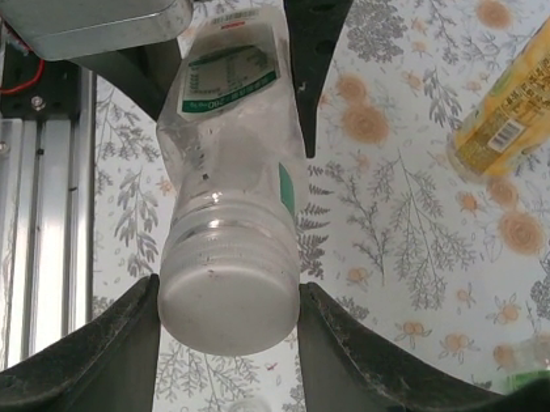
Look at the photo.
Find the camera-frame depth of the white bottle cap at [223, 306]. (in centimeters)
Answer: 13.3 cm
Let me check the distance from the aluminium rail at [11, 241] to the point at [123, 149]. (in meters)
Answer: 0.124 m
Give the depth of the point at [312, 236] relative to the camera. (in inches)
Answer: 17.7 in
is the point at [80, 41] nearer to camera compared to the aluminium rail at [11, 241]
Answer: yes
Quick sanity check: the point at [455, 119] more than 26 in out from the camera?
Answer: no
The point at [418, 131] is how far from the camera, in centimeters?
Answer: 51.3 cm
